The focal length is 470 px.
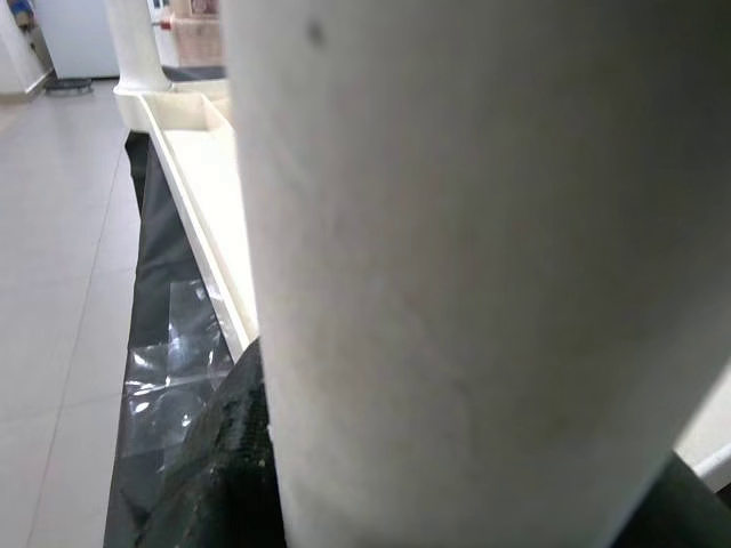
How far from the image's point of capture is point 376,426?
0.060 meters

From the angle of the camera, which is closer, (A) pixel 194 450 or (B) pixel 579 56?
(B) pixel 579 56

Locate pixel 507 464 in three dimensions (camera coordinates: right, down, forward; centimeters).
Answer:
(1.7, 2.3, 5.9)

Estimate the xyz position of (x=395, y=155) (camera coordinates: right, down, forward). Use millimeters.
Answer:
(2, -13, 48)

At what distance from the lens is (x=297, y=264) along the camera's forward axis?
5.7 cm

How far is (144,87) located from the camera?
16.80 inches

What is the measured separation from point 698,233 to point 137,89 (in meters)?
0.484

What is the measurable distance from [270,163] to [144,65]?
0.458 m

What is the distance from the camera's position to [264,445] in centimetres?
6.4

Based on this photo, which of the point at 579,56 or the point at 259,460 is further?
the point at 259,460

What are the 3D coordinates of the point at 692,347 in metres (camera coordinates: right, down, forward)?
(0.036, 0.008, 0.053)

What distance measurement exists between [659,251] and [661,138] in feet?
0.036

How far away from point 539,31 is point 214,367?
190 millimetres

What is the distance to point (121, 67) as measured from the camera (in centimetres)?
42.4

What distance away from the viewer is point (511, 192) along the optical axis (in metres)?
0.047

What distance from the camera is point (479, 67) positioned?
44 millimetres

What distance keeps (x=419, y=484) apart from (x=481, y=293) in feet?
0.094

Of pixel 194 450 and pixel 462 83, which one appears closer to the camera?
pixel 462 83

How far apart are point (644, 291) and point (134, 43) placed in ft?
1.600

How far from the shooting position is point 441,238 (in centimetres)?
4.9

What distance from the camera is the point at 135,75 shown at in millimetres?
424
